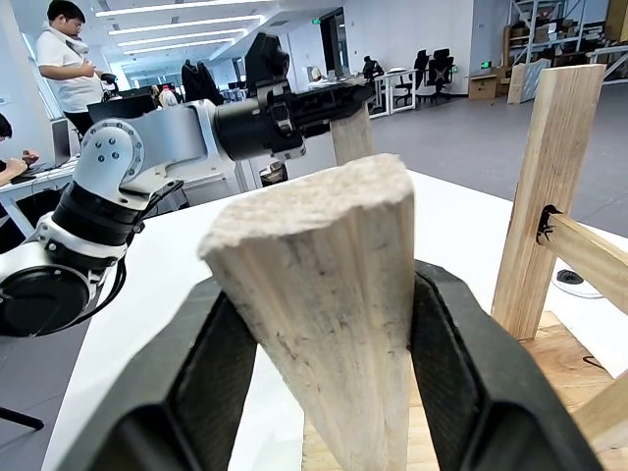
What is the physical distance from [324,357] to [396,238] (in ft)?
0.132

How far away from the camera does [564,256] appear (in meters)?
0.194

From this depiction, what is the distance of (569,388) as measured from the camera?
244mm

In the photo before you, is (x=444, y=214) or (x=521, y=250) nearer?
(x=521, y=250)

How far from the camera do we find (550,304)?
0.322 metres

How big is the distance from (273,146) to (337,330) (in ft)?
0.750

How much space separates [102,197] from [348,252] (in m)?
0.280

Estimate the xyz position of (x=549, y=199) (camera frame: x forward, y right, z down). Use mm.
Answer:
(214, 159, -36)

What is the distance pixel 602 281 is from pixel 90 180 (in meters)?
0.368

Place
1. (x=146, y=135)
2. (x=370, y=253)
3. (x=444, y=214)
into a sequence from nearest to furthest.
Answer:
(x=370, y=253) → (x=146, y=135) → (x=444, y=214)

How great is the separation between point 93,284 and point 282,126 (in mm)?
226

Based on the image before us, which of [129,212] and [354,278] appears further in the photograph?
[129,212]

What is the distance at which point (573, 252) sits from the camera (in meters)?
0.184

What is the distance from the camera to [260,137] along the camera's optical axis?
10.37 inches

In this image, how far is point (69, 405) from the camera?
31.7 centimetres

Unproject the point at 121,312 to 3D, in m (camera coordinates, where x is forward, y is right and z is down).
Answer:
(0.448, -0.308, 0.094)

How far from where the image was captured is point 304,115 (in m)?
0.257

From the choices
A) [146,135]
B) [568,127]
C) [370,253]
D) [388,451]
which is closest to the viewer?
[370,253]

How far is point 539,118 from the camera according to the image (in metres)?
0.193

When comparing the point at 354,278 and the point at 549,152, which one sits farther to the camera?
the point at 549,152

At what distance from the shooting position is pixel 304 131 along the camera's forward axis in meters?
0.274

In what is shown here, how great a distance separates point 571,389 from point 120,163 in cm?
41.6

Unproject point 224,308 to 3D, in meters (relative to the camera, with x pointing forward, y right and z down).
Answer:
(0.069, -0.024, 0.014)
